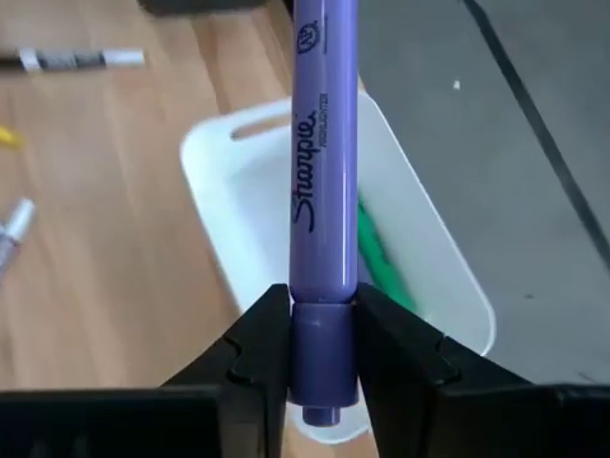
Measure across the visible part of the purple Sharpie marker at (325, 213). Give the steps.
Physical size ≈ 1.6 cm
Edges: (291, 213), (356, 213)
Size in the image = 356 - 291 = 65 px
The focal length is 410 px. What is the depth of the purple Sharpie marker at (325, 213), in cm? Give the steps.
Depth = focal length * physical size / size in the image = 410 * 1.6 / 65 = 10.1 cm
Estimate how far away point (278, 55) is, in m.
0.381
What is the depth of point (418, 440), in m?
0.064
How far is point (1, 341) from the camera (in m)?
0.261
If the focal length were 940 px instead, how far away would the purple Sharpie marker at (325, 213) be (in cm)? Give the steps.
Depth = focal length * physical size / size in the image = 940 * 1.6 / 65 = 23.1 cm
